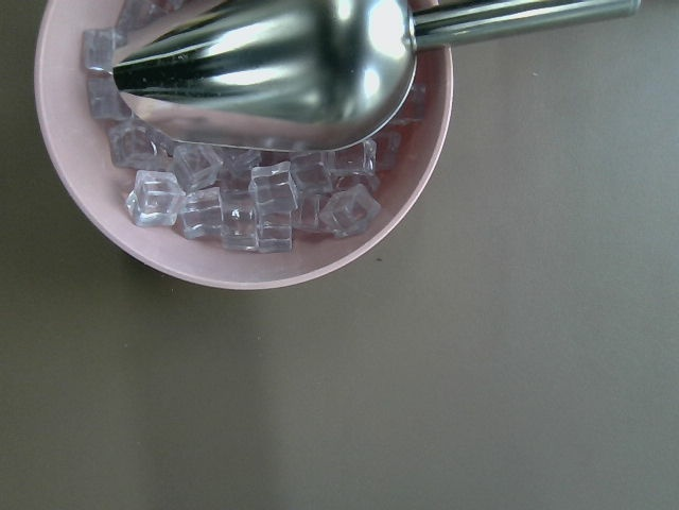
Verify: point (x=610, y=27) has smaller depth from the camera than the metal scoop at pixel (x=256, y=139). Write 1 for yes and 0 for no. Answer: 0
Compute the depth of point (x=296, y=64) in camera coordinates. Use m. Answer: 0.227 m
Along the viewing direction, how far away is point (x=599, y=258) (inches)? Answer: 13.6 in
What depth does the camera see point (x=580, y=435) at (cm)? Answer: 35.2 cm
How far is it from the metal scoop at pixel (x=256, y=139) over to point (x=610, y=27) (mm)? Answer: 265 mm
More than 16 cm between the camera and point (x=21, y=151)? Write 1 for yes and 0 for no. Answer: 1
